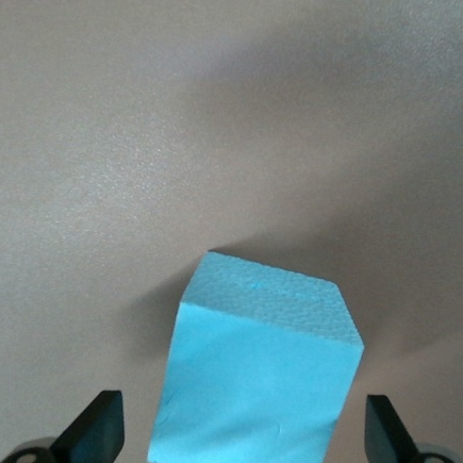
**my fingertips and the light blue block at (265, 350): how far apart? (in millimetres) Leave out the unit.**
51

